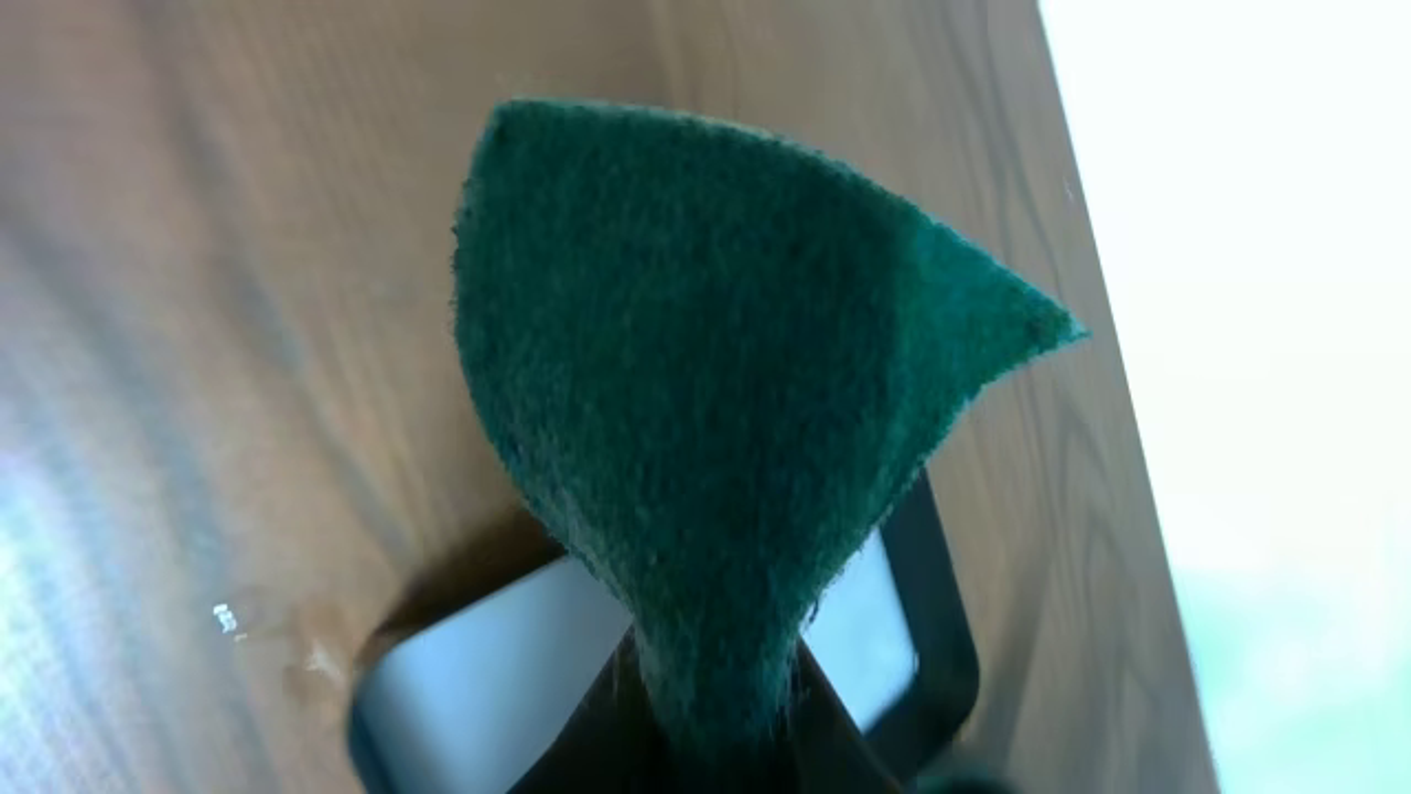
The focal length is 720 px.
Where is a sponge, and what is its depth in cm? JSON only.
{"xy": [706, 444], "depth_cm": 6.3}
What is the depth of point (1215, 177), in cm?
46.8
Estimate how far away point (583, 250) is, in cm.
6.6
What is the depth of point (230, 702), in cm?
22.4
